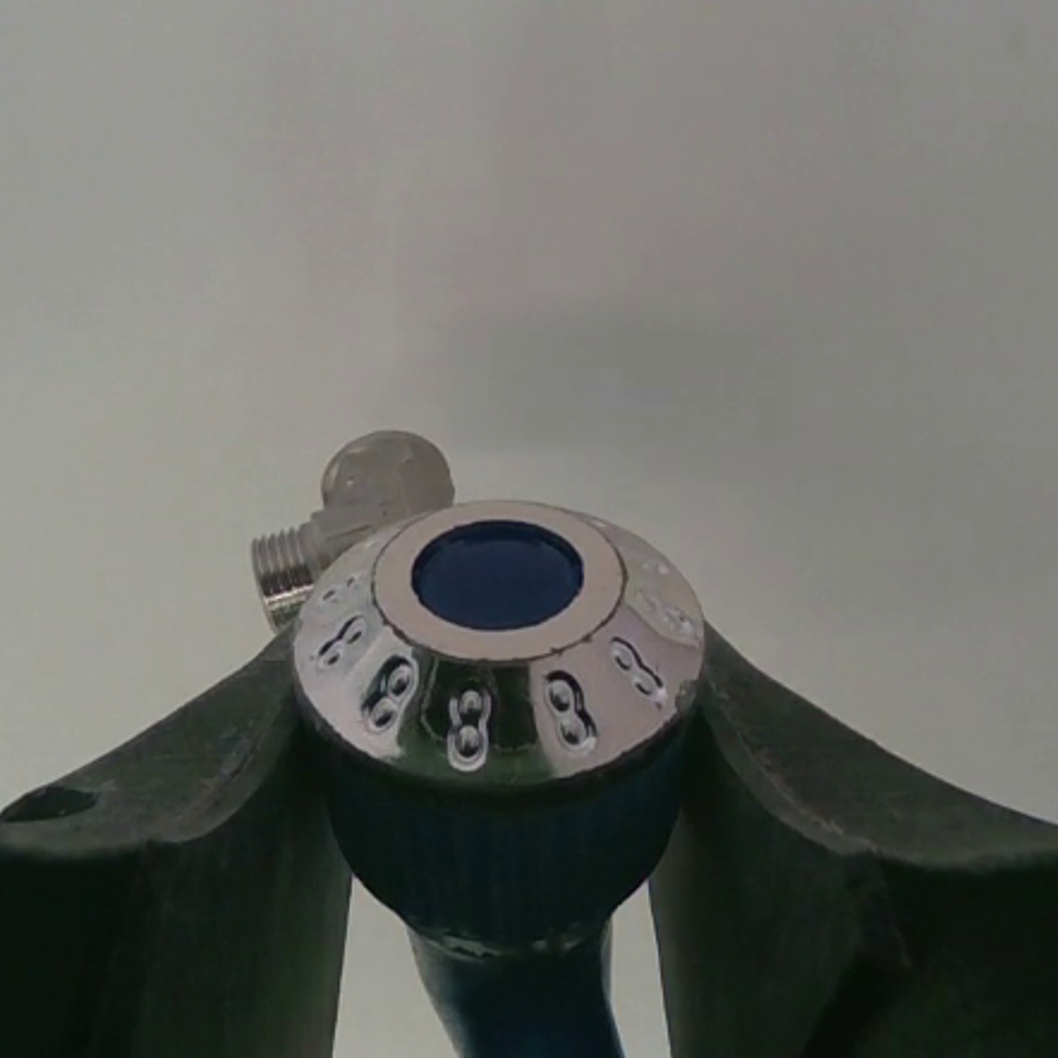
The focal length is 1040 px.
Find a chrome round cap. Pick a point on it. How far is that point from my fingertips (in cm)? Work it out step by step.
Where the fingertips would meet: pixel (504, 601), depth ≈ 14.9 cm
Chrome round cap: pixel (496, 625), depth ≈ 9.9 cm
Ahead = object depth − fingertip depth = 9.9 − 14.9 = -5.0 cm
Right of the fingertips ≈ 0.0 cm
Down from the fingertips ≈ -0.3 cm
Straight-line distance = √(ahead² + right² + down²) = √((-5.0)² + 0.0² + (-0.3)²) = 5.0 cm
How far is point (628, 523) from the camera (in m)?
0.254
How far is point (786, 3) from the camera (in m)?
0.276
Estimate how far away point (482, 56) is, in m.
0.289
